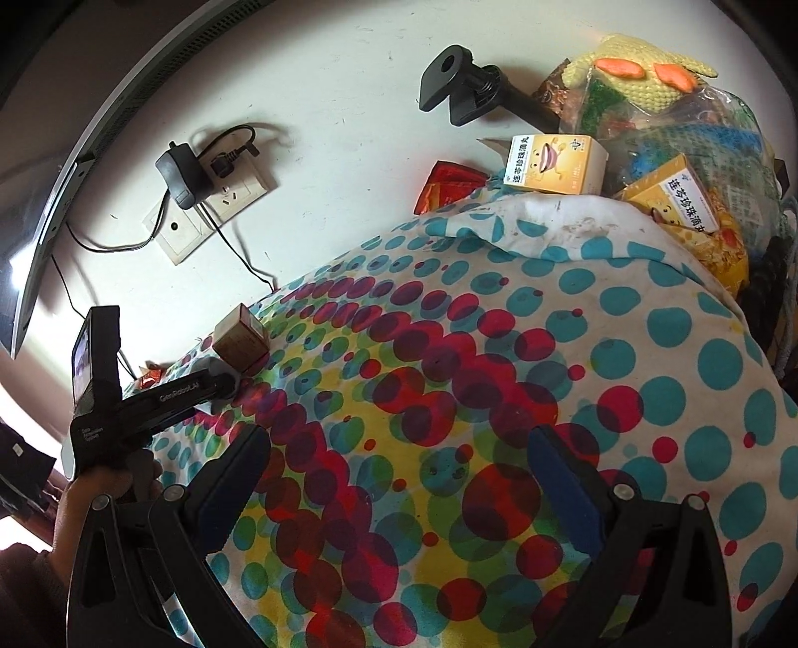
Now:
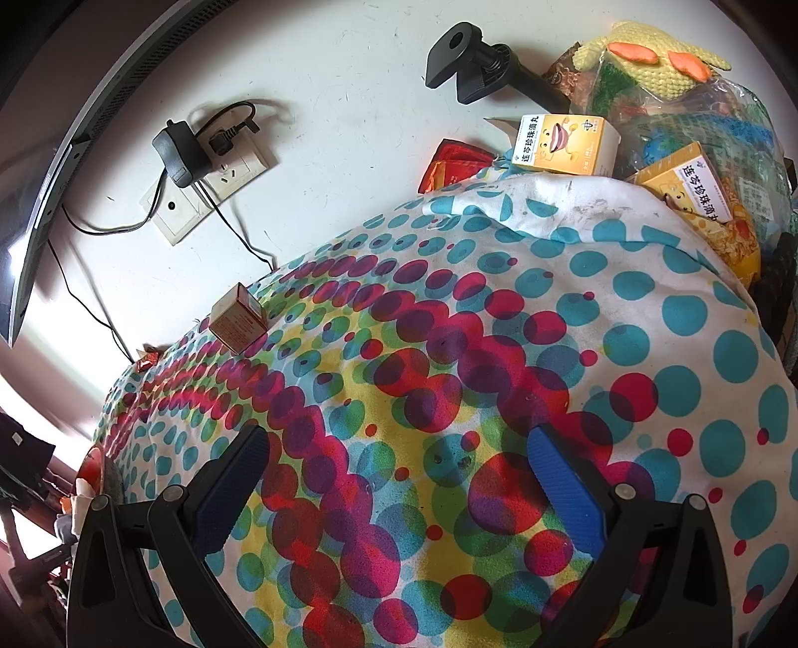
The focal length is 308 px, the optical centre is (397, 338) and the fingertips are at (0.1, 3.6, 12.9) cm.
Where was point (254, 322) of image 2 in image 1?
[256, 342]
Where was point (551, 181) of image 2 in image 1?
[540, 202]
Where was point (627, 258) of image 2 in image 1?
[614, 275]
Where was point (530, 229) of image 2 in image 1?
[521, 249]
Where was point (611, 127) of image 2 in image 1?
[598, 145]
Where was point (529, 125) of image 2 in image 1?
[520, 146]
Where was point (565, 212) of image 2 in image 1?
[555, 231]
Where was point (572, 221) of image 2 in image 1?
[561, 240]
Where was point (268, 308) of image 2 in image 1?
[269, 328]
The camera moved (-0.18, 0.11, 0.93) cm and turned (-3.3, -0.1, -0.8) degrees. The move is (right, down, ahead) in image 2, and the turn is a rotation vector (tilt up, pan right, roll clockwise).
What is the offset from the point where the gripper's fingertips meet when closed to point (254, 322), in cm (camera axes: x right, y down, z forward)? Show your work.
Same point in image 1: (256, 342)
Lens distortion: small
Corrected for the turn = (256, 342) rotated by (3.3, 0.1, 0.8) degrees = (257, 322)
Shift in x = 257 − 254 = 3 px, too small to triangulate
Depth by eye ≈ 26.9 cm
Right of the camera ≈ -13.6 cm
Down from the camera ≈ -1.5 cm
Offset = (right, down, depth) − fingertips = (-13.6, -1.5, 26.9) − (0.1, 3.6, 12.9) = (-13.7, -5.1, 14.0) cm
Between the fingers? no
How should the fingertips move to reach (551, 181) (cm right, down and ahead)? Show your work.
Same point in image 1: (540, 202)
Lens distortion: too large to triangulate
Depth by eye ≈ 17.5 cm
Right of the camera ≈ 10.7 cm
Down from the camera ≈ -11.0 cm
Offset = (right, down, depth) − fingertips = (10.7, -11.0, 17.5) − (0.1, 3.6, 12.9) = (10.6, -14.6, 4.6) cm
Between the fingers? no
